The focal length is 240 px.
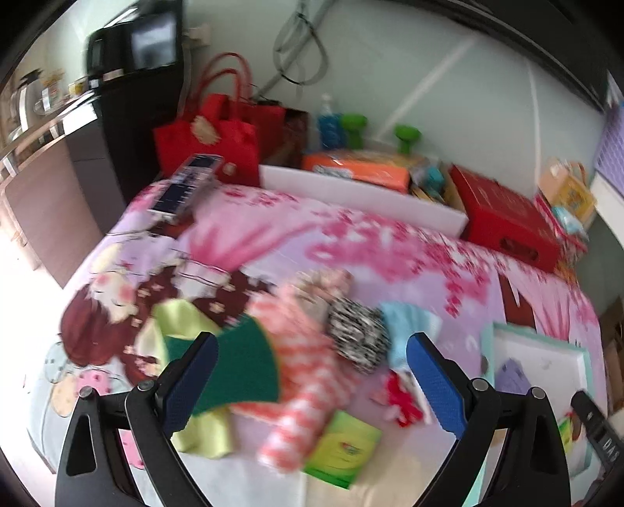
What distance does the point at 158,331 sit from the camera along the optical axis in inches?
9.10

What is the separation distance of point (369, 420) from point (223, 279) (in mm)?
234

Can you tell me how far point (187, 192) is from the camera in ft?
1.201

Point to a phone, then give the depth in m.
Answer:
(185, 189), 0.369 m

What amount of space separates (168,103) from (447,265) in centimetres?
75.7

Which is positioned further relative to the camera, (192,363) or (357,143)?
(357,143)

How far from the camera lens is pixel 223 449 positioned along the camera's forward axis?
155 millimetres

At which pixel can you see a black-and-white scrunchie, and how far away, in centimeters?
[357, 337], 21.0 centimeters

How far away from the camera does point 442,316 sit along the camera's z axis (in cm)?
27.5

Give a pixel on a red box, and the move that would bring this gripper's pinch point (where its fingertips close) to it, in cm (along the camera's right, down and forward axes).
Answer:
(507,218), offset (44.1, -14.5, 26.5)

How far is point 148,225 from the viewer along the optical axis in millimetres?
333

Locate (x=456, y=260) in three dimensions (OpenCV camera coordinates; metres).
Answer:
(0.242, -0.013, 0.346)

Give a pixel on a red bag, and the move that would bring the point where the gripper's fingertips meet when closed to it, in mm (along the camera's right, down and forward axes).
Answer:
(218, 137), offset (-195, -313, 297)

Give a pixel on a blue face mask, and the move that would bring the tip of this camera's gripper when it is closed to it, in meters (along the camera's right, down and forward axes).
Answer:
[410, 328], offset (0.102, 0.027, 0.095)

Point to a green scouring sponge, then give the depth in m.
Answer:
(246, 367), 0.172 m

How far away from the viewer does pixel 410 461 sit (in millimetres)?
159

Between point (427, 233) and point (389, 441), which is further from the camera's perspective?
point (427, 233)

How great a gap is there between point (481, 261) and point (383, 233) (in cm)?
19.3

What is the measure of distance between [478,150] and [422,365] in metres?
0.733

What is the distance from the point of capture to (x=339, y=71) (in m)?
0.488

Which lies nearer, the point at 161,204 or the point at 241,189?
the point at 161,204

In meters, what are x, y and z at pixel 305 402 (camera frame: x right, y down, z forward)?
(-0.004, 0.106, 0.168)

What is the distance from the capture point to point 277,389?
172mm
